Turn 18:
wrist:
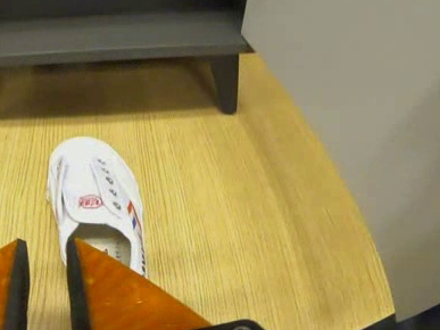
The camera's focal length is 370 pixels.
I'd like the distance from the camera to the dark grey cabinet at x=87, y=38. Around 364 mm.
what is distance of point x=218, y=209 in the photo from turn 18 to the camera Around 399 mm.
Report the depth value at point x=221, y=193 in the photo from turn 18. Around 414 mm.
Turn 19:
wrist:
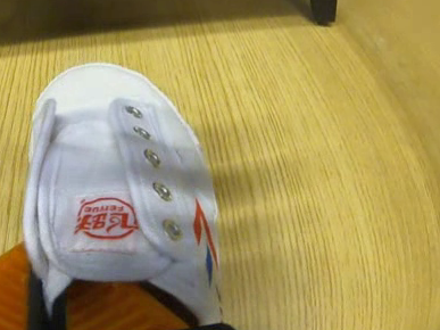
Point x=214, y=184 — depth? Around 210 mm.
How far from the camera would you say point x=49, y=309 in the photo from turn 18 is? Around 282 mm.
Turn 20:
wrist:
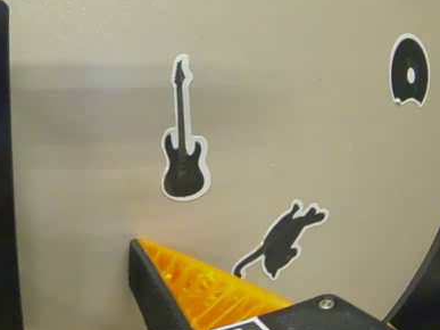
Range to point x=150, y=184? Around 150 mm.
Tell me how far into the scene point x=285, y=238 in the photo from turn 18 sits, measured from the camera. Around 385 mm.
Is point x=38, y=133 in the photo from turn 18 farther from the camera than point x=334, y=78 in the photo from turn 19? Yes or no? Yes.
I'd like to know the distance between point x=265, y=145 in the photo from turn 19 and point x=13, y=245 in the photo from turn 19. Around 154 mm.
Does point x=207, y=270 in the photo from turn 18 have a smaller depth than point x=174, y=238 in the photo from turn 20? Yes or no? No.
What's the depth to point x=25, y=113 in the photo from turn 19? Around 210 mm.
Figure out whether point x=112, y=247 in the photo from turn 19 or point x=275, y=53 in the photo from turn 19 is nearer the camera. Point x=112, y=247 in the photo from turn 19.
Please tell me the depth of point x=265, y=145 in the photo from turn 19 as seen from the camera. Around 226 mm.
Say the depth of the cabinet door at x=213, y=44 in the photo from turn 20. Around 145 mm.
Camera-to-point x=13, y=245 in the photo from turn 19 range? Around 168 mm.
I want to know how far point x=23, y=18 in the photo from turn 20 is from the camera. Around 112 mm.
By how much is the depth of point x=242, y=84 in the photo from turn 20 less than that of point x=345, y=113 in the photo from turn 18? 120 mm.
